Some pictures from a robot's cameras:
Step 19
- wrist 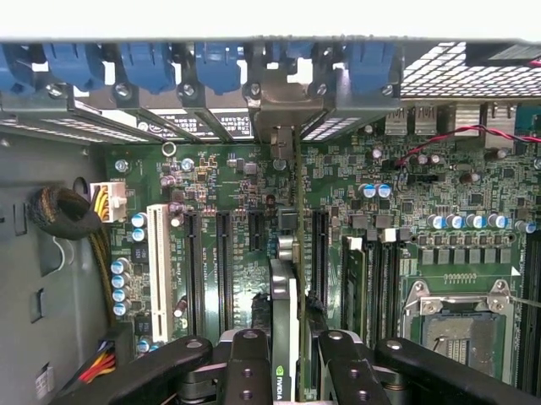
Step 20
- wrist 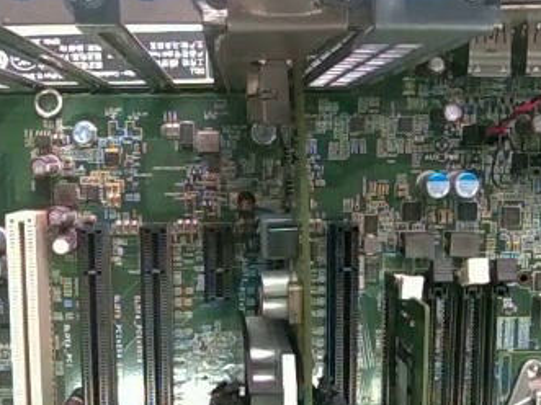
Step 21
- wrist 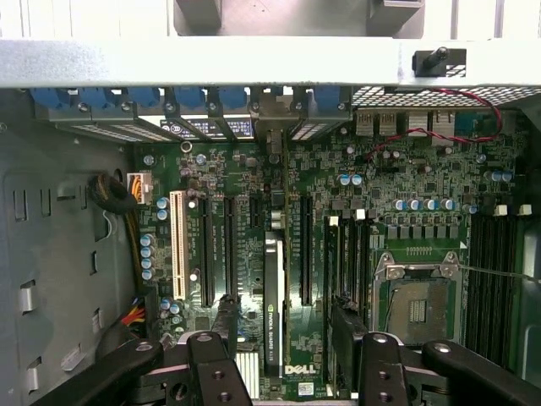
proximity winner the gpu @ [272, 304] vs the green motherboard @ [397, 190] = gpu
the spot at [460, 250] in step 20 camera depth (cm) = 21.5
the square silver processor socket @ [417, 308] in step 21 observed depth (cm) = 28.1
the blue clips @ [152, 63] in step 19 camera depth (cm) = 8.8
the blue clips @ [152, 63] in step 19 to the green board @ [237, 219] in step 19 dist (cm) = 13.6
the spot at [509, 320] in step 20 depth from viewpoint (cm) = 22.2
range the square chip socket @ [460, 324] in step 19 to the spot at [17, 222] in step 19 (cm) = 26.4
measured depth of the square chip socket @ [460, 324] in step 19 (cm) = 22.3
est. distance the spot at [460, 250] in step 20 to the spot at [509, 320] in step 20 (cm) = 3.2
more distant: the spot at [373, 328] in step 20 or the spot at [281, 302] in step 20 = spot at [373, 328] in step 20
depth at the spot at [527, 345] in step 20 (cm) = 22.3
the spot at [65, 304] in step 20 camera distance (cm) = 21.1
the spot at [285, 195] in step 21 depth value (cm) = 20.4
